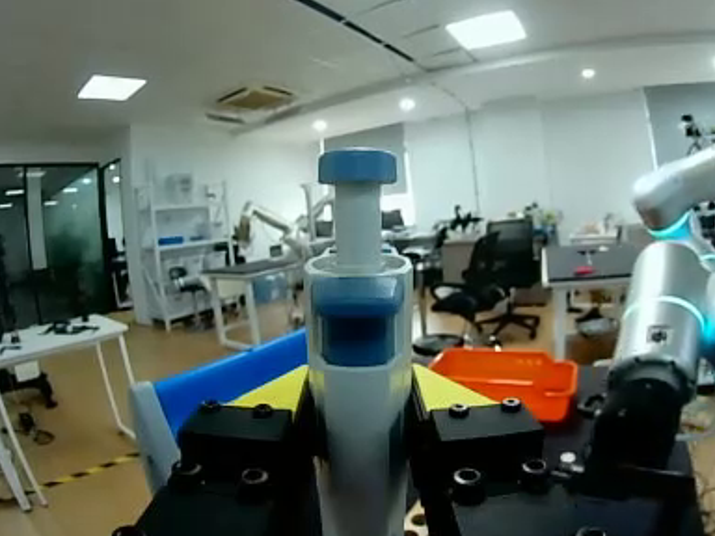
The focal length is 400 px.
Which is at a greater distance from the camera, the spot at pixel (157, 438) or the spot at pixel (572, 304)? Answer: The spot at pixel (572, 304).
Determine whether the spot at pixel (103, 267) is located at a distance greater than 10 ft from the camera. True or false? Answer: True.
camera to the spot at pixel (172, 34) longer than camera to the spot at pixel (347, 471)? True or false? Answer: True.
What distance separates the spot at pixel (114, 84) from the camera? Answer: ~9.4 ft.
how far the spot at pixel (114, 84) from the spot at pixel (572, 304) Answer: ~16.3 ft.
Give me the depth of the spot at pixel (669, 341). Answer: ~0.9 ft.
